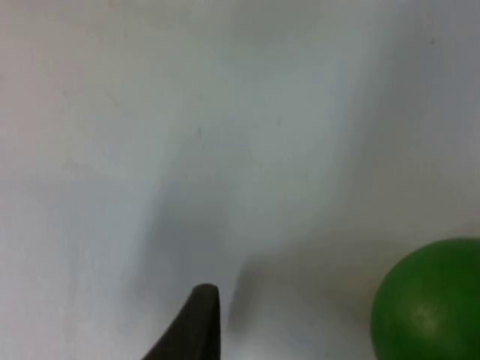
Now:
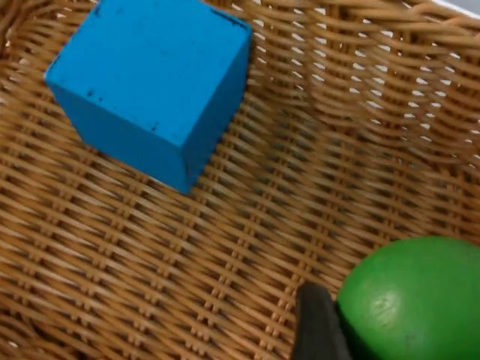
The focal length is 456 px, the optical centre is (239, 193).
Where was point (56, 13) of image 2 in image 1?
out of view
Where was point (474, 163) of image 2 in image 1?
out of view
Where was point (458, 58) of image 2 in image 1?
out of view
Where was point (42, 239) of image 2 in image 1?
out of view
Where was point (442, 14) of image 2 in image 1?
out of view
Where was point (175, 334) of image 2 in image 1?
out of view
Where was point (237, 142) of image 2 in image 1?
out of view
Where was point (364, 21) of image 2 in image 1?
out of view
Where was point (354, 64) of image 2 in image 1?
out of view
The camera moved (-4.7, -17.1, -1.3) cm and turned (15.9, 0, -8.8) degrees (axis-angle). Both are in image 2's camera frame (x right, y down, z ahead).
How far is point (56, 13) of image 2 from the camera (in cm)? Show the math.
Same point in image 1: out of view, so can't triangulate
Depth by eye ≈ 21.6 cm
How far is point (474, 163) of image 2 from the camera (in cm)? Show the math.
Same point in image 1: out of view, so can't triangulate
Depth by eye ≈ 18.8 cm
